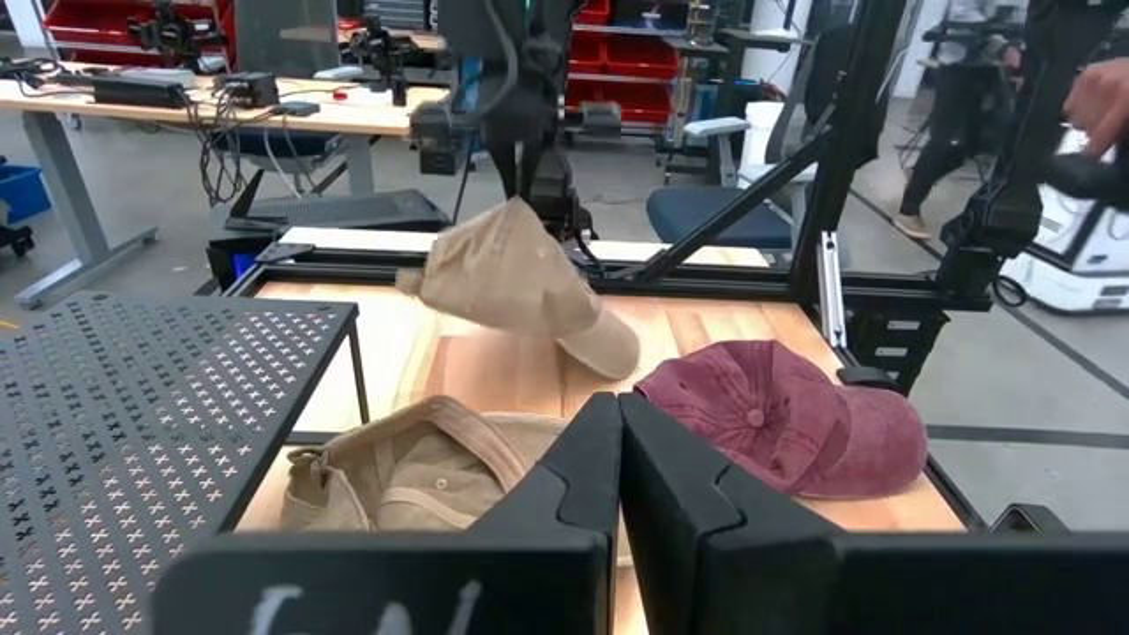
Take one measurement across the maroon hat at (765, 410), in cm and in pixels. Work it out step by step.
Physical size ≈ 24.5 cm
Endpoints: (659, 365), (917, 475)
Size in pixels = sqrt((917 - 659)^2 + (475 - 365)^2) = 280 px
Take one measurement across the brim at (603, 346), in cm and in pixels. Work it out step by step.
Physical size ≈ 6.4 cm
Endpoints: (586, 364), (625, 325)
Size in pixels = sqrt((625 - 586)^2 + (364 - 325)^2) = 55 px
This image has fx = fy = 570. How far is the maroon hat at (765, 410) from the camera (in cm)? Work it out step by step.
Distance = focal length * physical size / size in pixels = 570 * 24.5 / 280 = 49.9 cm
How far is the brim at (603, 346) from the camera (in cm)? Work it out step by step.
Distance = focal length * physical size / size in pixels = 570 * 6.4 / 55 = 66.3 cm
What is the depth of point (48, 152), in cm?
243.2
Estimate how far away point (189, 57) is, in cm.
254.9
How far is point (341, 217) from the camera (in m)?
1.41
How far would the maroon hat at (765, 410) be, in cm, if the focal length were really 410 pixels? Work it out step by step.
Distance = focal length * physical size / size in pixels = 410 * 24.5 / 280 = 35.9 cm
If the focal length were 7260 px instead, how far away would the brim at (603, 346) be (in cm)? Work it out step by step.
Distance = focal length * physical size / size in pixels = 7260 * 6.4 / 55 = 844.8 cm
